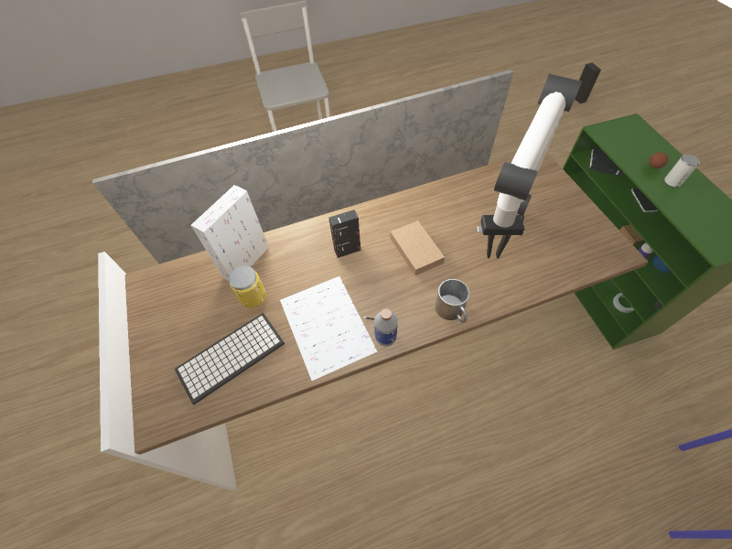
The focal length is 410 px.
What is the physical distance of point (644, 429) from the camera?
192.1 centimetres

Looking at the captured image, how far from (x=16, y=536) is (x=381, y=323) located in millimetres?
1968

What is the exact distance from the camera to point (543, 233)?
143.7cm

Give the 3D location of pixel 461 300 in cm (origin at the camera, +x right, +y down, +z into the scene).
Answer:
(30.3, 8.3, 129.1)

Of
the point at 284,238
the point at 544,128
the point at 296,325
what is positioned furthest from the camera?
the point at 284,238

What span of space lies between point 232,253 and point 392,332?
0.560 meters

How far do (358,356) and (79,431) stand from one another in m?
1.685

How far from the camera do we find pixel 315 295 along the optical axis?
1334 millimetres

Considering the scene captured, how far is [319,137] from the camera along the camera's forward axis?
163.1cm

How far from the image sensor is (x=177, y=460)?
1336 millimetres

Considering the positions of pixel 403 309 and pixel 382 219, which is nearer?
pixel 403 309

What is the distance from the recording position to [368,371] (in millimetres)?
2119

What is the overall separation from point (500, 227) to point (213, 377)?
0.902m

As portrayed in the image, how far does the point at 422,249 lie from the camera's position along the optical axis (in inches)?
53.95

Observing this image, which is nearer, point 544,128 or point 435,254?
point 544,128

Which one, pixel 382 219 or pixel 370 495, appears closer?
pixel 382 219

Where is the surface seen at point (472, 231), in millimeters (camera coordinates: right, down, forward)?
(380, -152, 1452)

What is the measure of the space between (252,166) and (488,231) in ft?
3.295

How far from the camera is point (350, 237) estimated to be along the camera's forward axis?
134.5cm

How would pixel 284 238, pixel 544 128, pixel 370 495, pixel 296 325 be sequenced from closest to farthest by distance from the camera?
pixel 544 128, pixel 296 325, pixel 284 238, pixel 370 495

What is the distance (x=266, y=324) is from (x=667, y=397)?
1981 mm

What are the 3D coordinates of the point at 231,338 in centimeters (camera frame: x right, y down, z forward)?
(-41.3, 19.5, 124.6)

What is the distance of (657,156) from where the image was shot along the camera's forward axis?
1.711m
